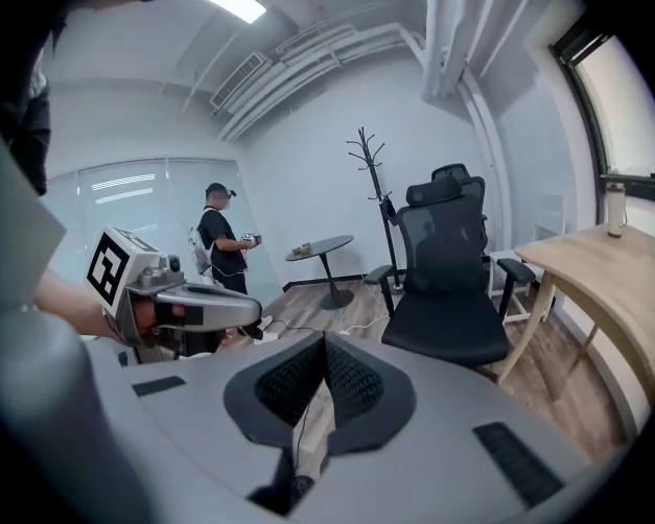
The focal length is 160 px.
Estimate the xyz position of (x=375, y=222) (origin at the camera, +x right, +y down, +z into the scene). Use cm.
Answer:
(61.1, -49.7, 192.8)

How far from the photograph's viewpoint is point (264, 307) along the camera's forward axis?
2290mm

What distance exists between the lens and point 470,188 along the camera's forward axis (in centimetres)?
86.8

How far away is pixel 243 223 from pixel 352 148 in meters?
1.89

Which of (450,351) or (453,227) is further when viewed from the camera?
(453,227)

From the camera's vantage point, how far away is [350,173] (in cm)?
181.1

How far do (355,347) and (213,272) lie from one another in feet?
5.01

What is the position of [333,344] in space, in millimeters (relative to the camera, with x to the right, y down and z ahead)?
(4, 52, 93)

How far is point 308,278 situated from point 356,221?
4.136 ft

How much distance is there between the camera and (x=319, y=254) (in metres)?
1.43

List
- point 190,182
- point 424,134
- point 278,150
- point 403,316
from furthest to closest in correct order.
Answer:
point 278,150 → point 190,182 → point 424,134 → point 403,316

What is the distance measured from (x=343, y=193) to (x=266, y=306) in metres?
1.98

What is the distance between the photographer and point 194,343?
0.415 feet

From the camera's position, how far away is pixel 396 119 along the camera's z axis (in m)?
1.35

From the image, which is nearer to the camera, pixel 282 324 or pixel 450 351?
pixel 450 351

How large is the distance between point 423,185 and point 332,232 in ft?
4.62

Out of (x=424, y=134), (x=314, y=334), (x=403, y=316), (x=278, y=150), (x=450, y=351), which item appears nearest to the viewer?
(x=314, y=334)

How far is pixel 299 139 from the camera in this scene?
186.8 cm

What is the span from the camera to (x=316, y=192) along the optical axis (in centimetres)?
206.8

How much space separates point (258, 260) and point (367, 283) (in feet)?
7.10

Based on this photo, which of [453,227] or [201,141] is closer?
[453,227]

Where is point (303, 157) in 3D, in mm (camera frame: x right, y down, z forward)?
(-337, -1462, 1946)

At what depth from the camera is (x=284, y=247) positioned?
258.6cm
